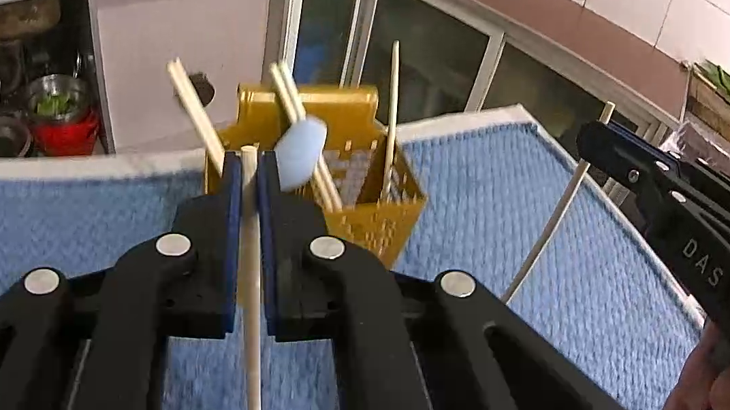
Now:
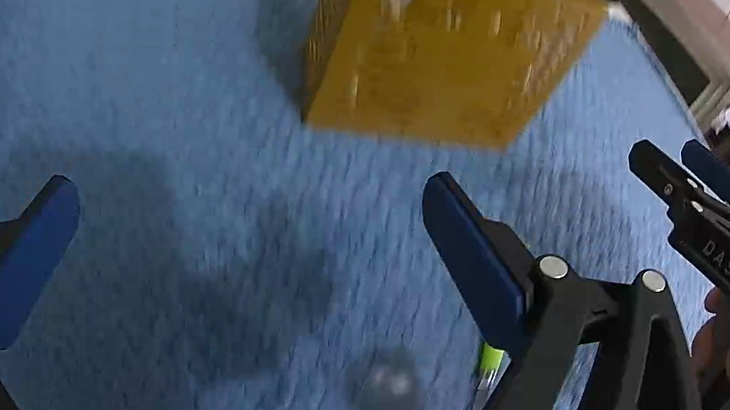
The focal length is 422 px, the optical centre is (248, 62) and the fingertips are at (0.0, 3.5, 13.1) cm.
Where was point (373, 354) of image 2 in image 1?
out of view
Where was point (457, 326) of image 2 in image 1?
out of view
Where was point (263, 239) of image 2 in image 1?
[181, 385]
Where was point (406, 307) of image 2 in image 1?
out of view
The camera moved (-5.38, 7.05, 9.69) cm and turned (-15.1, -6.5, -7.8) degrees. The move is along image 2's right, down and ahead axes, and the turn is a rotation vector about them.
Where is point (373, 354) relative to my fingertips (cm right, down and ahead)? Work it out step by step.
In image 1: out of view, so can't triangulate
Depth ≈ 15.8 cm
Right of the camera ≈ 6.0 cm
Down from the camera ≈ 13.9 cm
From the fingertips = (right, down, depth) - fingertips = (6.0, 13.9, 15.8) - (0.0, 3.5, 13.1) = (6.0, 10.4, 2.7) cm
Between the fingers? no
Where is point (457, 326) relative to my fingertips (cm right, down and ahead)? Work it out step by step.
In image 1: out of view, so can't triangulate
Depth ≈ 16.7 cm
Right of the camera ≈ 10.9 cm
Down from the camera ≈ 13.8 cm
From the fingertips = (right, down, depth) - fingertips = (10.9, 13.8, 16.7) - (0.0, 3.5, 13.1) = (10.9, 10.3, 3.6) cm
Between the fingers? no
